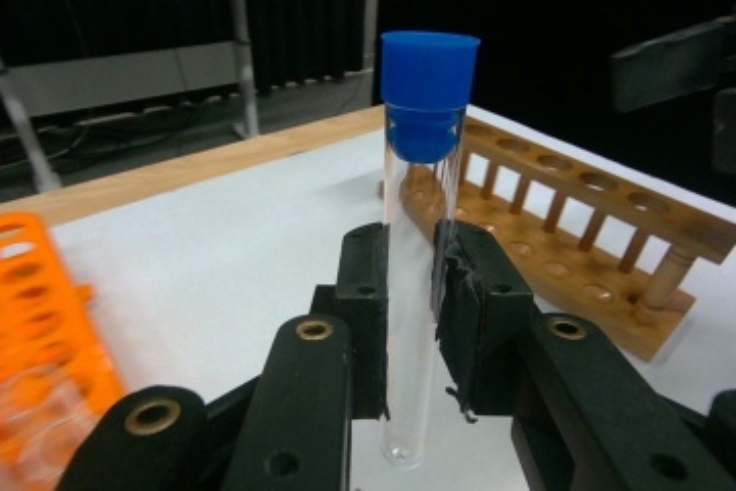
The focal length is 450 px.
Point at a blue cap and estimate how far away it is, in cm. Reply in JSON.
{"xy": [428, 58], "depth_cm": 6.2}
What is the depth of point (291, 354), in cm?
6.5
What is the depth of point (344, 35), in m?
2.405
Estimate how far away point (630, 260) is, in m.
0.304
